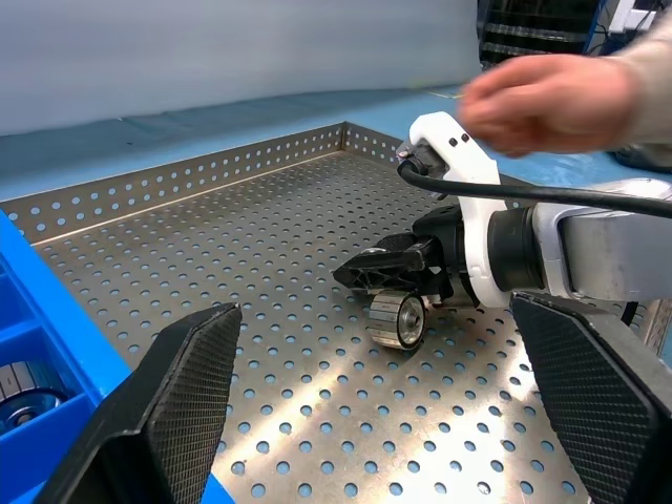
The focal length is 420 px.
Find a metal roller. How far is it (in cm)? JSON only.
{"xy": [395, 326], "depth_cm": 26.1}
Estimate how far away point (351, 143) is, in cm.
58.0
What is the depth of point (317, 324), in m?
0.291
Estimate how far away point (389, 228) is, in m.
0.413
